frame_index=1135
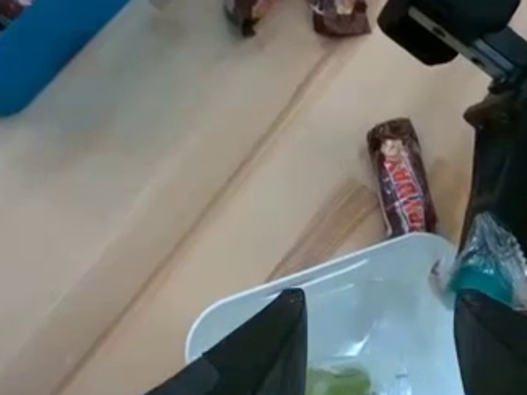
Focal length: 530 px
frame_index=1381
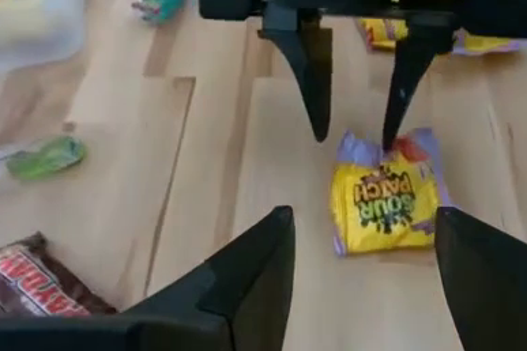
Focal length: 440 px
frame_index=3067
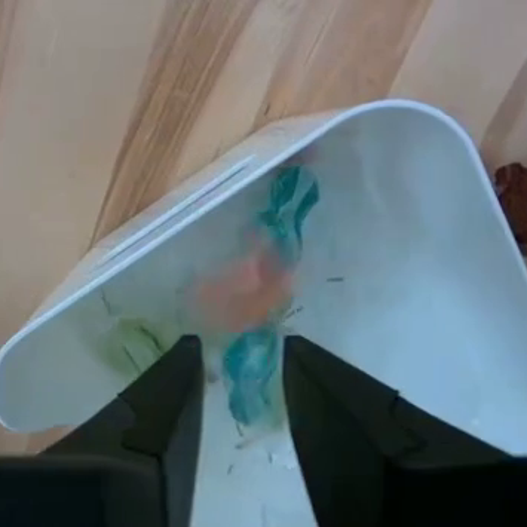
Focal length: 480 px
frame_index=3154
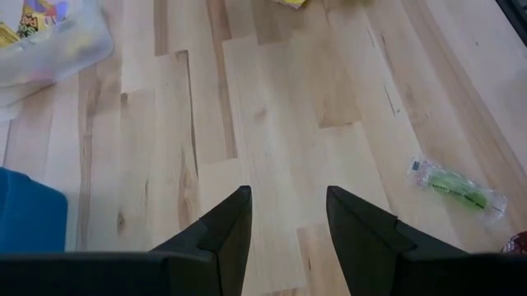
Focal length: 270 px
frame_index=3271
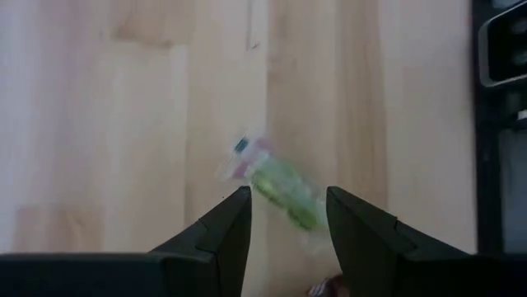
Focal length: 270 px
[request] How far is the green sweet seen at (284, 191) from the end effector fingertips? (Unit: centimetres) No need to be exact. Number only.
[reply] 5
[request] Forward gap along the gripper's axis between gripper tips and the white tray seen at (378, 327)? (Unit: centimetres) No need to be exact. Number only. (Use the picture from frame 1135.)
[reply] 18
